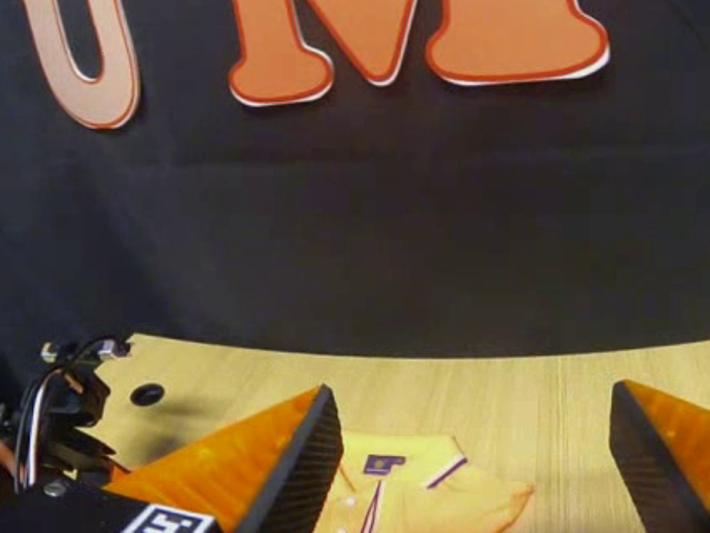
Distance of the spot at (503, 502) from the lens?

About 42.0cm

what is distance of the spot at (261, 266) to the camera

About 64.6cm

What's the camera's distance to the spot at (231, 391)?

About 66.1cm

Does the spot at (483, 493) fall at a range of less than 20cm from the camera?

No

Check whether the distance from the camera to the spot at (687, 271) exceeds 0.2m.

Yes

